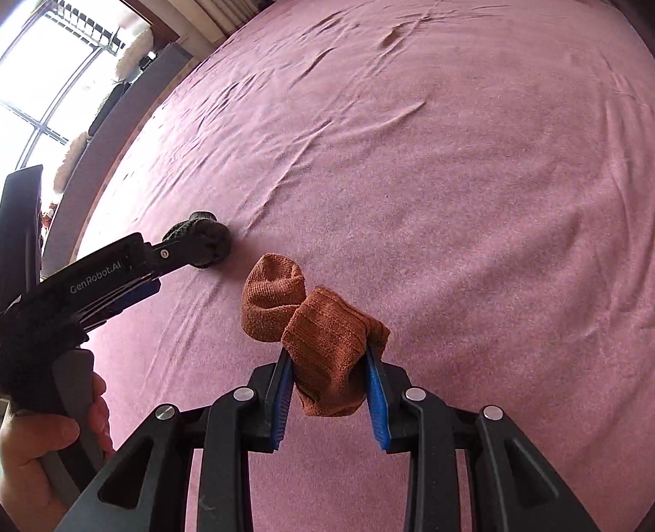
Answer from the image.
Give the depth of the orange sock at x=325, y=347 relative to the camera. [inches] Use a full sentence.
The distance between the lens and the orange sock at x=325, y=347 is 4.1 in.

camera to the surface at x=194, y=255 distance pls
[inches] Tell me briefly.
The depth of the surface at x=194, y=255 is 5.9 in.

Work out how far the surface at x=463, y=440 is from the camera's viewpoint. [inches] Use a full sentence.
The estimated depth of the surface at x=463, y=440 from the camera is 2.3 in.

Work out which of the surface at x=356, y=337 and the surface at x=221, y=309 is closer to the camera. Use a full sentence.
Looking at the surface at x=356, y=337 and the surface at x=221, y=309, the camera sits closer to the surface at x=356, y=337.

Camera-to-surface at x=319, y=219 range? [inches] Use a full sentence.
The range from the camera to the surface at x=319, y=219 is 8.3 in.

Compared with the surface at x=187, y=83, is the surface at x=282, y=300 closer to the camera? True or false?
true

